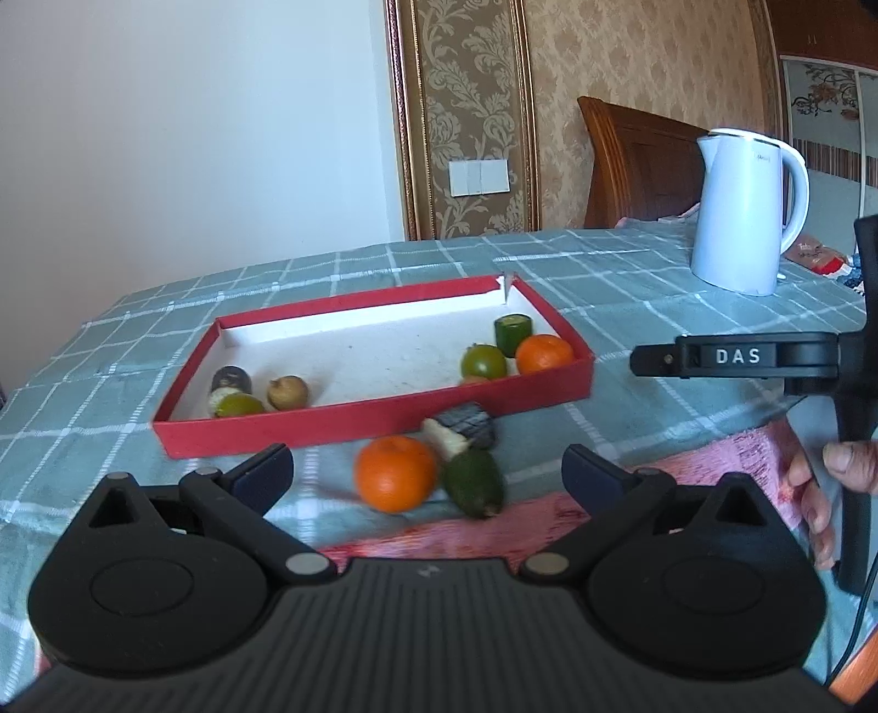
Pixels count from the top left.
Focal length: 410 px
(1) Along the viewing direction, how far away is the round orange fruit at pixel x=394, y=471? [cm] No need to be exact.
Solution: Roughly 19 cm
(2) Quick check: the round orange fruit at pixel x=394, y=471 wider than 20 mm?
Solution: Yes
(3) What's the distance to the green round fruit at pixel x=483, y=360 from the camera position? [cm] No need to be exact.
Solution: Roughly 29 cm
